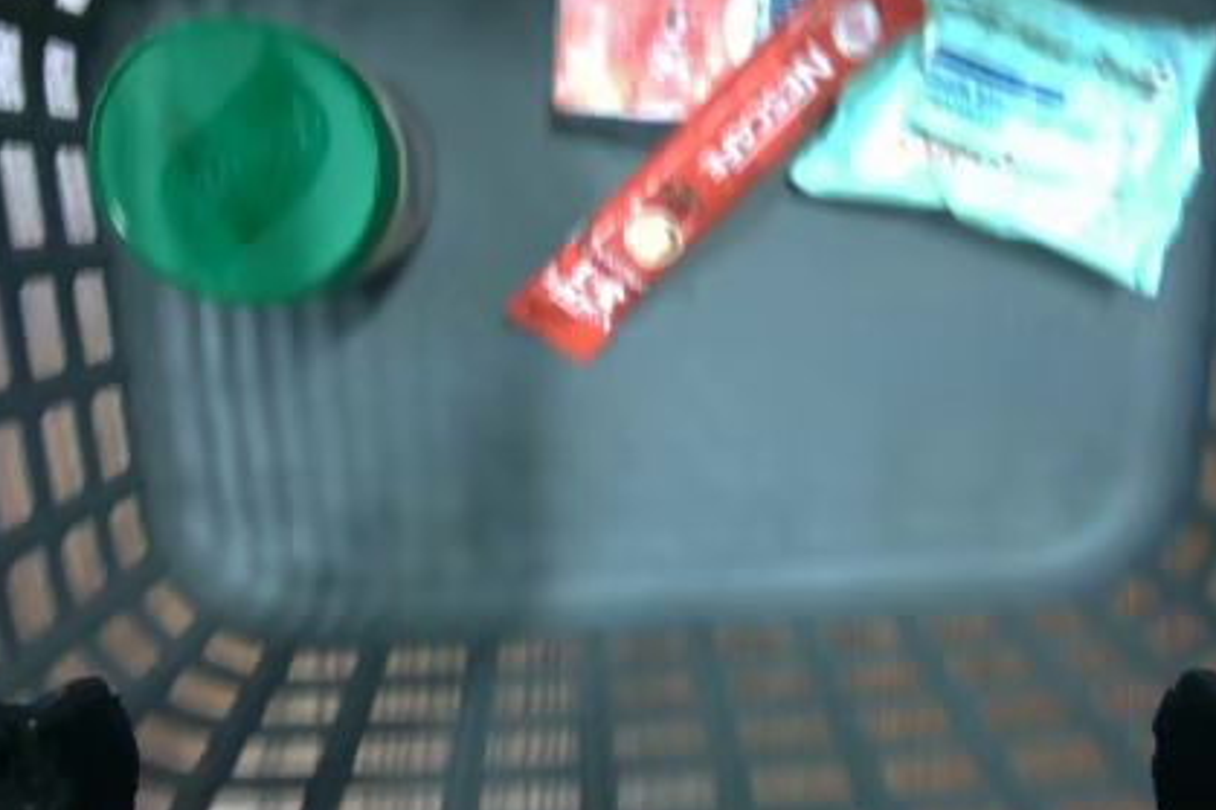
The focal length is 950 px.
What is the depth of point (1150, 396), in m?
0.327
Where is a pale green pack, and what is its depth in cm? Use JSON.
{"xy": [1017, 120], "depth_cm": 28.6}
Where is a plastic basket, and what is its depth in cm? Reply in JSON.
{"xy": [811, 762], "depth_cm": 26.0}
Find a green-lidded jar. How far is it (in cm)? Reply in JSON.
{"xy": [248, 158], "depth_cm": 21.8}
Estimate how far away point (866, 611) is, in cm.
32.7
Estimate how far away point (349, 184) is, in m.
0.220
